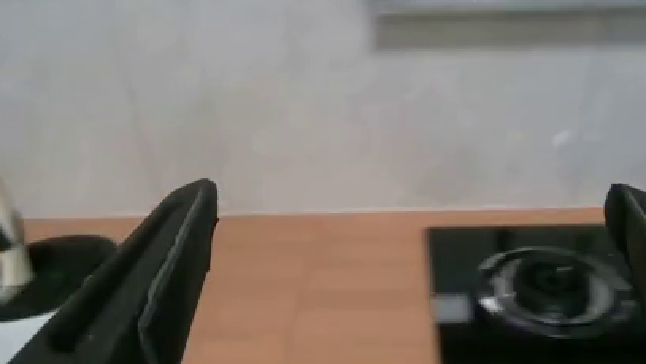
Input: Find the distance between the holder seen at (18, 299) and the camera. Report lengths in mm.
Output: Roughly 471 millimeters
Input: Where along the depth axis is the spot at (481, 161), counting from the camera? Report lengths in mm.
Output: Roughly 918 millimeters
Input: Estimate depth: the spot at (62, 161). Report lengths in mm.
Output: Roughly 1011 millimeters
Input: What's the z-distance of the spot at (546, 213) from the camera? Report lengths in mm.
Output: Roughly 909 millimeters
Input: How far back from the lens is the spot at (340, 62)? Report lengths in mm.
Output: Roughly 861 millimeters
